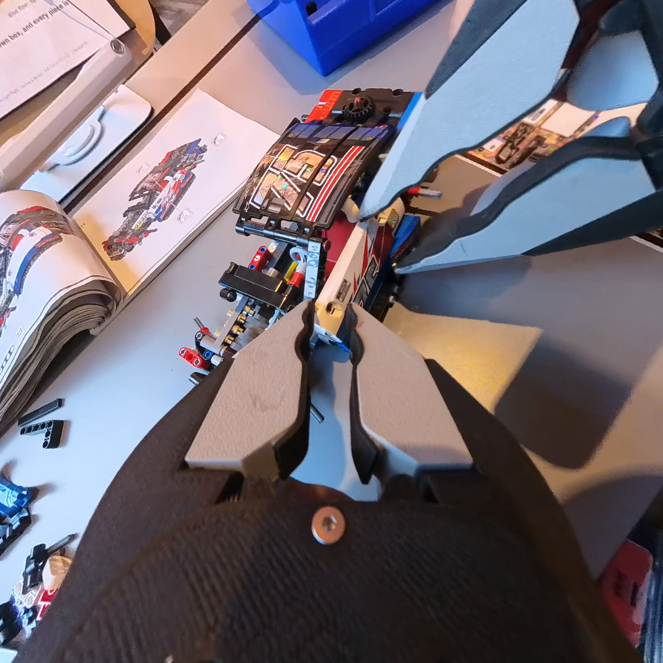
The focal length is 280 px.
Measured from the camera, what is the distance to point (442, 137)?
10.7 centimetres

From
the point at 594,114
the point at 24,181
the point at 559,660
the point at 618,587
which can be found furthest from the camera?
the point at 24,181

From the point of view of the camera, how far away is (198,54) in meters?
0.410

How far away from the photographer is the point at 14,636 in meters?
0.189

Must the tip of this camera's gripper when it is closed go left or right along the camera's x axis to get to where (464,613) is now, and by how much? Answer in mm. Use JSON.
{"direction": "right", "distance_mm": 20}

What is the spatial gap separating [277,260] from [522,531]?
0.170 meters

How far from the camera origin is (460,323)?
0.175 m

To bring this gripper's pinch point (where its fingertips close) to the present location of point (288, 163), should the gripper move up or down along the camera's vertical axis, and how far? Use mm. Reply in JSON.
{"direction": "up", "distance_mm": 85}

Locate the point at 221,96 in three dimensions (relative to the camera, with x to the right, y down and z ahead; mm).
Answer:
(-139, -296, 351)

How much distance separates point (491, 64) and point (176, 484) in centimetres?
14.7

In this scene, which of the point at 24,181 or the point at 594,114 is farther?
the point at 24,181

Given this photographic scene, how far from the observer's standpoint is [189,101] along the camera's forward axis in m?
0.355

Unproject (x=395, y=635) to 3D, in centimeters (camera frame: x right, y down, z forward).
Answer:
(0.9, 4.2, 3.9)

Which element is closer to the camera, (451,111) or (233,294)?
(451,111)

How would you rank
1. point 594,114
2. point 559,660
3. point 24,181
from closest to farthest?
point 559,660 → point 594,114 → point 24,181

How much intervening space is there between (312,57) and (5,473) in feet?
1.608

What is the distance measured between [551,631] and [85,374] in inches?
13.27

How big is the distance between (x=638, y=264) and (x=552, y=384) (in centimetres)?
8.5

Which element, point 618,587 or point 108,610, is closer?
point 108,610

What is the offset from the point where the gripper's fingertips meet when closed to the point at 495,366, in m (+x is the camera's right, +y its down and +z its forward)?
(0.095, 0.035, 0.009)

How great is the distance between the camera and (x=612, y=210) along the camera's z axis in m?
0.098

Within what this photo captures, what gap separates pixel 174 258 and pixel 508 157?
299 mm

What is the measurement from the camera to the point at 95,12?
0.299m

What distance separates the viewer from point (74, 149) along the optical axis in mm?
402

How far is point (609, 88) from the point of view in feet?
0.304

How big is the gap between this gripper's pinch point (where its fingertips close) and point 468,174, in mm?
156

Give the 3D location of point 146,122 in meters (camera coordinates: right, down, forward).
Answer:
(-0.257, -0.291, 0.388)
